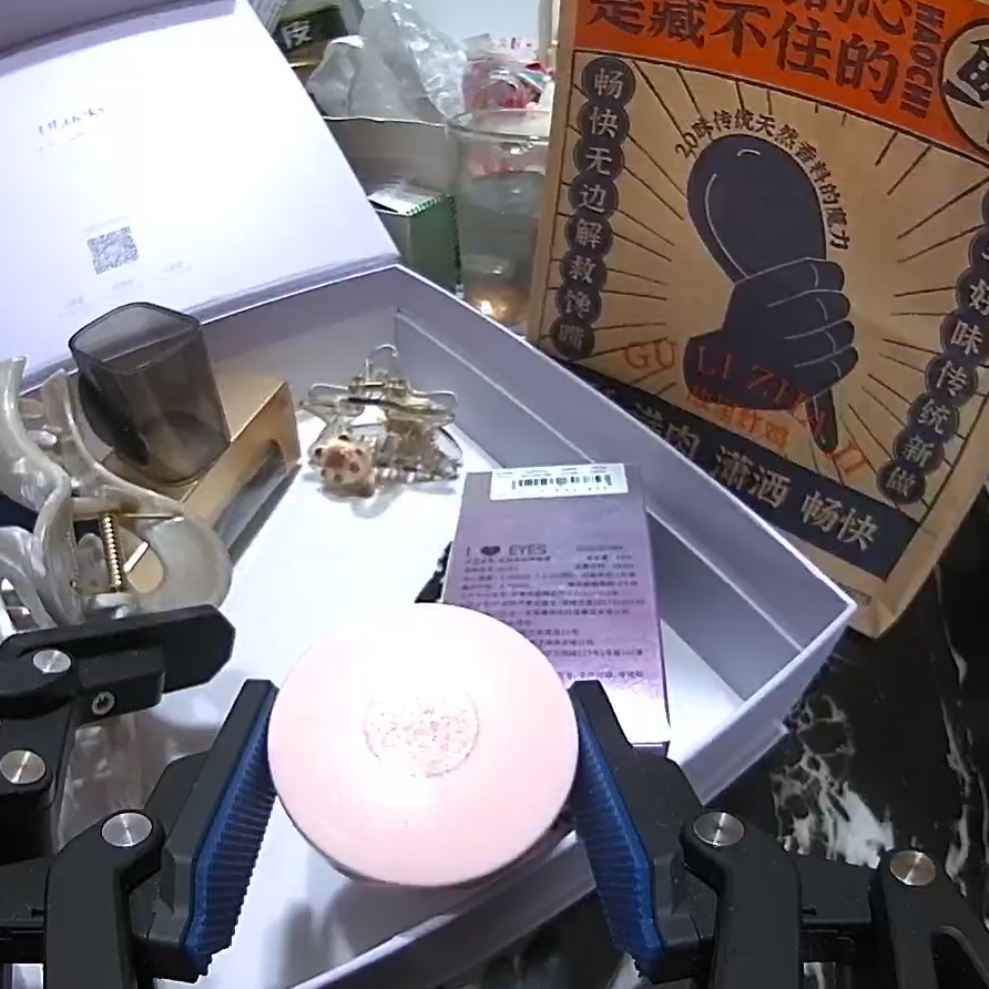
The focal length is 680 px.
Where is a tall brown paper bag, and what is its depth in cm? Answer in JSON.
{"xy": [839, 55], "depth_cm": 11.3}
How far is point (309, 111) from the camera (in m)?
0.280
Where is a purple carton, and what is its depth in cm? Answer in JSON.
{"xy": [550, 551], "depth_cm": 16.4}
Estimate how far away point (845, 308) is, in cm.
15.0
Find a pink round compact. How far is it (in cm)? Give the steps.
Position in the image: (421, 731)
Opposite edges: (268, 745), (577, 745)
Apparent span = 577 − 268 = 309 px
Real span ≈ 4.8 cm
Depth = focal length × real span ÷ apparent span = 680 × 4.8 ÷ 309 = 10.6 cm
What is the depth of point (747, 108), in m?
0.138
